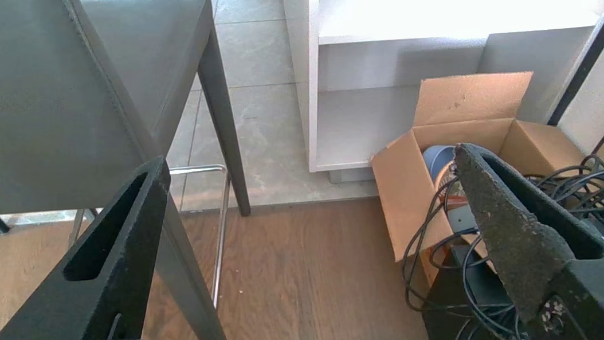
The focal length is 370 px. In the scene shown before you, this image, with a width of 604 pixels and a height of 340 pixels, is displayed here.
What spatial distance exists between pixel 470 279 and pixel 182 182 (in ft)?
2.62

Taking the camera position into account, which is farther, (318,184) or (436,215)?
(318,184)

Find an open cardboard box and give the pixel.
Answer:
(465,137)

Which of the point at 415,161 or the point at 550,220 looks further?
the point at 415,161

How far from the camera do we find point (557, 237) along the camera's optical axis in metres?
0.08

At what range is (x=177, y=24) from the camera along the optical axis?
0.52 metres

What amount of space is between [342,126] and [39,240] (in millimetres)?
843

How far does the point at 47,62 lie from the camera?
21.8 centimetres

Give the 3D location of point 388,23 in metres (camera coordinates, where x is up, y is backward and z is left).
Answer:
(0.276, -0.703, -0.163)

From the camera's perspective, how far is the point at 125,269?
0.252 feet

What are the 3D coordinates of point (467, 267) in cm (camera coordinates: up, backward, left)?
(-14.1, -53.9, -23.8)

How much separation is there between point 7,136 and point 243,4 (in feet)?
6.23

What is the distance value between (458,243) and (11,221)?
1091mm

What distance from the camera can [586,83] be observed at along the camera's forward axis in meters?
0.77

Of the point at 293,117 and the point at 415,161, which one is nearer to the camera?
the point at 415,161

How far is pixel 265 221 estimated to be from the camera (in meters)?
0.96

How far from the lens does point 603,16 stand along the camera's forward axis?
69.6 cm

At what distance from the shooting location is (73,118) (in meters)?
0.25
